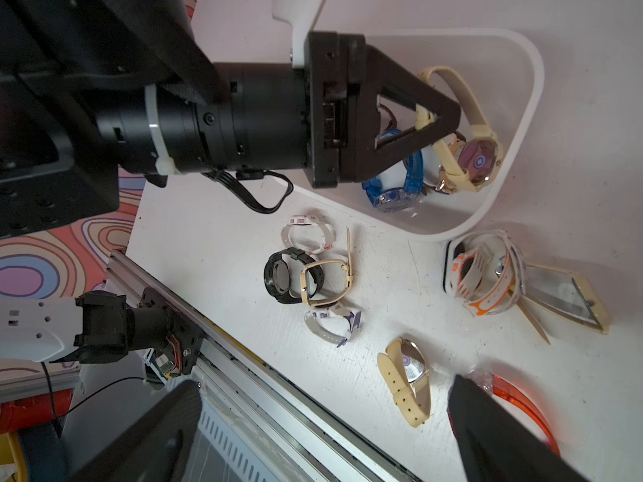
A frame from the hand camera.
### Range to the point at (206, 122)?
Approximately 14.8 centimeters.

### Distance of the watch seen at (477, 158) from camera < 10 centimeters?
No.

### Depth estimate for the point at (622, 333), please.
18.6 centimeters or so.

### What's the straight distance from the watch seen at (477, 158) over to the point at (609, 216)?
Around 11.2 centimeters, point to point.

### Need depth of the point at (286, 295) from the camera.
Somewhere near 34.2 centimeters.

### In the actual world, the point at (205, 458) is how far from the point at (286, 295)?
Close to 25.5 centimeters.

### Would the point at (126, 199) be more than 100 centimeters from the camera in this shot?
No.

### How far back from the lens is the point at (535, 421)?
I'd say 19.2 centimeters.

